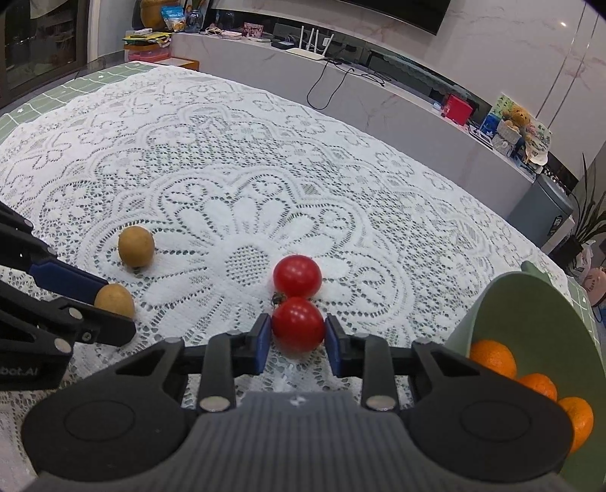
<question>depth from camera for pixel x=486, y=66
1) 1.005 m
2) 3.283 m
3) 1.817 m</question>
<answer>1)</answer>
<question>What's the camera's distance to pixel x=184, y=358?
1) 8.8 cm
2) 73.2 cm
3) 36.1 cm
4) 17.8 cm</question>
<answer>1)</answer>
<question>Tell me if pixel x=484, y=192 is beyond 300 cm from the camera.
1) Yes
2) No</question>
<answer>2)</answer>
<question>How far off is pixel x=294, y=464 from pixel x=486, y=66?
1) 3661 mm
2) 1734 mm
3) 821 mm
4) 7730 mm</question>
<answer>2)</answer>
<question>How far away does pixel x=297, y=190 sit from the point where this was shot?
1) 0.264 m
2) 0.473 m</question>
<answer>1)</answer>
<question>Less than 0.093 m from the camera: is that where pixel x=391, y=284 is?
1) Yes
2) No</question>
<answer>2)</answer>
